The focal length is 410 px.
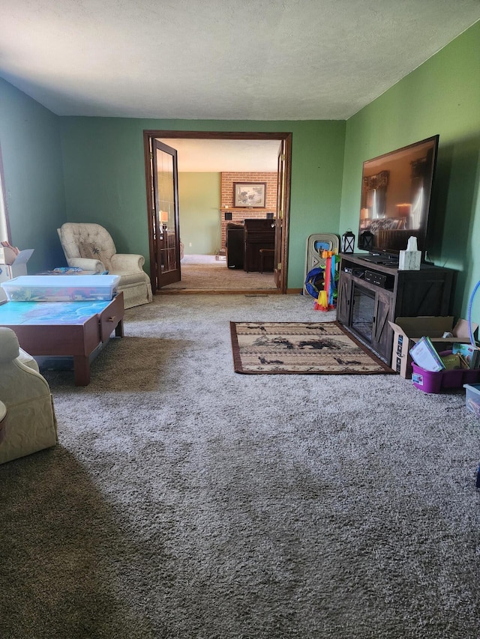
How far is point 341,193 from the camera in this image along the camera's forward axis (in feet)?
18.5

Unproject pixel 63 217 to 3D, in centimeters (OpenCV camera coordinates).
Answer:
(-232, -134, 541)

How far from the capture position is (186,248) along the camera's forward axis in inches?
446

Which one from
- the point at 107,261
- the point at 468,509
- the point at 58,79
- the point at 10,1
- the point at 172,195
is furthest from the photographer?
the point at 172,195

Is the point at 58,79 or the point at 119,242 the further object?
the point at 119,242

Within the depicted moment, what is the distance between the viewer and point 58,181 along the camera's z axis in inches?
207

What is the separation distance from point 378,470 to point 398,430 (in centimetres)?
40

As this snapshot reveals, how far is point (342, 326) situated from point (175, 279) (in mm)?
3336

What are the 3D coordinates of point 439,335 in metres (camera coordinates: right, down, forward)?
(1.42, 0.12, 2.93)

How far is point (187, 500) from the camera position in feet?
5.00

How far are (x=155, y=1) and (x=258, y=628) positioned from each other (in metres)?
3.06

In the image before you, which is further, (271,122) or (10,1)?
(271,122)

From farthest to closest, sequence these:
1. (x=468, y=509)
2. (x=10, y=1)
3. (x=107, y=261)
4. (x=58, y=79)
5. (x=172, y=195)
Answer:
(x=172, y=195)
(x=107, y=261)
(x=58, y=79)
(x=10, y=1)
(x=468, y=509)

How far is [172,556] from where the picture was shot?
1264 millimetres

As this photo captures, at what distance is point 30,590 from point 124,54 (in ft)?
11.6

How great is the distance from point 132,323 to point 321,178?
10.8ft

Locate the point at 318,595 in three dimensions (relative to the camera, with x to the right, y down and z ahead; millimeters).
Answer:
(217, 763, 1139)

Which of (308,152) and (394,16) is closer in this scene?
(394,16)

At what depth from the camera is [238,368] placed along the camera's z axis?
286 cm

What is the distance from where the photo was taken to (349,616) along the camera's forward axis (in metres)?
1.08

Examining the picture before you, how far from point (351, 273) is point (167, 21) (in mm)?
2401

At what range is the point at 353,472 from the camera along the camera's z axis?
5.59 ft

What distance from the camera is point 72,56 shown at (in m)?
3.28
